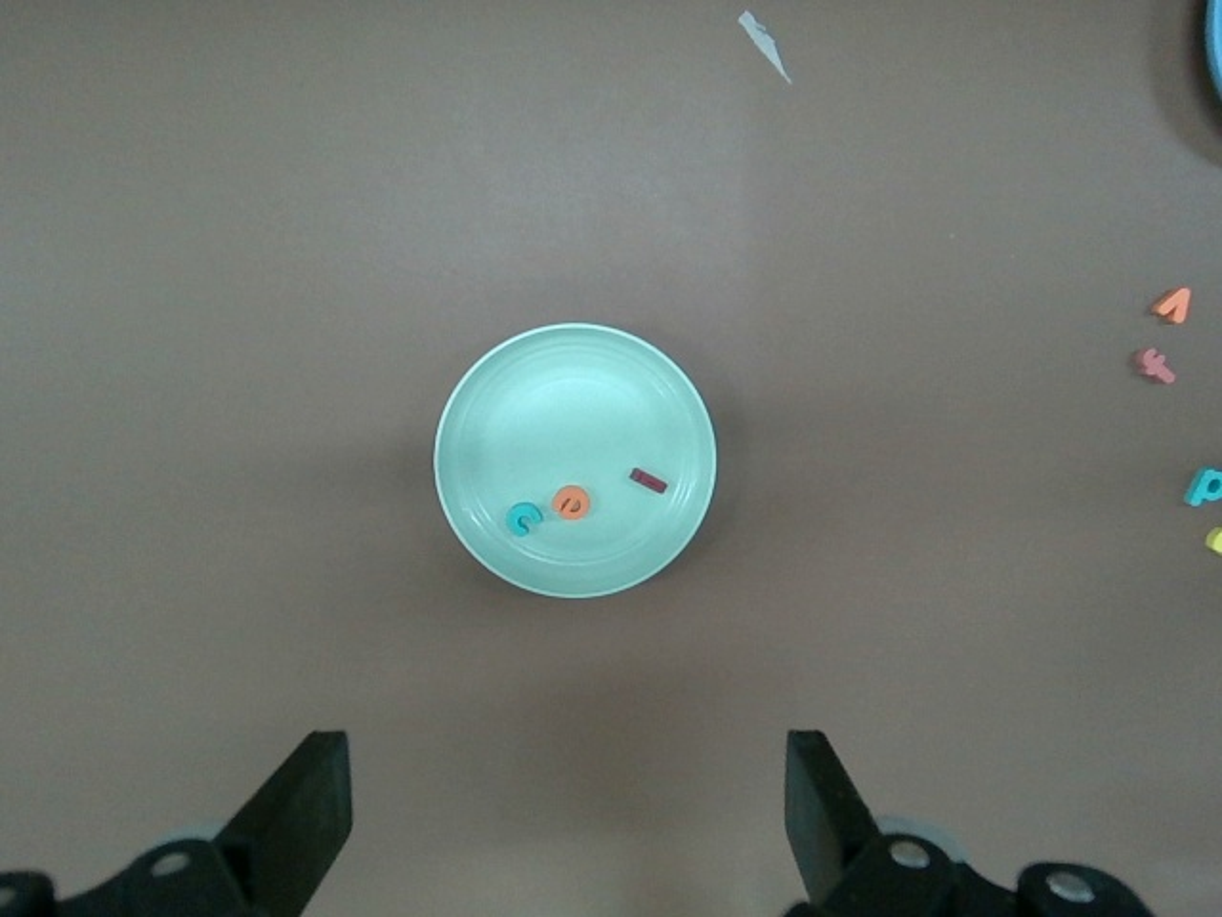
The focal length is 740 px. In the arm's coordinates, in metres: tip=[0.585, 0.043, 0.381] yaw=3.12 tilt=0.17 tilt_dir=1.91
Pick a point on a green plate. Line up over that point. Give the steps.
Green plate: at (583, 405)
Going straight down, the gripper lands at: (569, 424)
Gap right in the image ≈ 0.011 m
Gap up in the image ≈ 0.012 m
Image right, in the arm's axes = (cos(yaw), sin(yaw)) = (cos(3.12), sin(3.12)) = (-1.000, 0.022)
Image up, in the arm's axes = (-sin(yaw), cos(yaw)) = (-0.022, -1.000)
Move = gap right × image right + gap up × image up = 0.011 × (-1.000, 0.022) + 0.012 × (-0.022, -1.000) = (-0.011, -0.012) m
New position = tip + move = (0.585, 0.043) + (-0.011, -0.012) = (0.574, 0.031) m
Length of the move = √((-0.011)² + (-0.012)²) = 0.016 m
Lined up already (within 0.02 m)? 0.016 < 0.02, so yes
